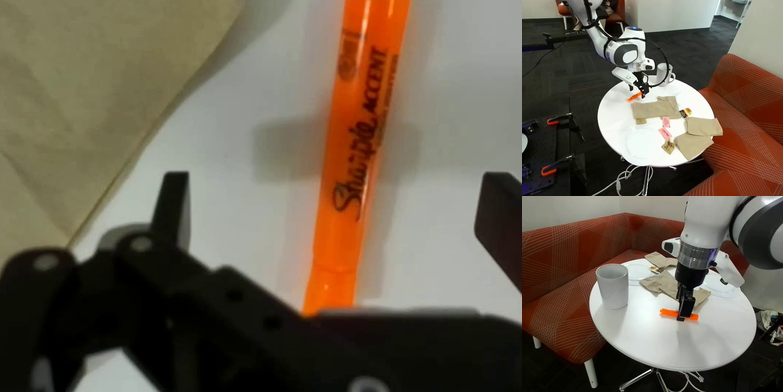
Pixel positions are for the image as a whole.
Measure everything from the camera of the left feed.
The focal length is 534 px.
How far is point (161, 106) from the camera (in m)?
0.164
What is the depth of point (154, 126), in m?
0.169
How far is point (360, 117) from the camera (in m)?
0.158
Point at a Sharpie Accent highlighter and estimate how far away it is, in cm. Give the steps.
Position in the image: (358, 137)
Edges: (324, 149), (378, 157)
Size in pixels = sqrt((378 - 324)^2 + (157 - 149)^2) = 55 px
Actual size: about 1.6 cm
Depth = focal length * actual size / size in pixels = 534 * 1.6 / 55 = 15.5 cm
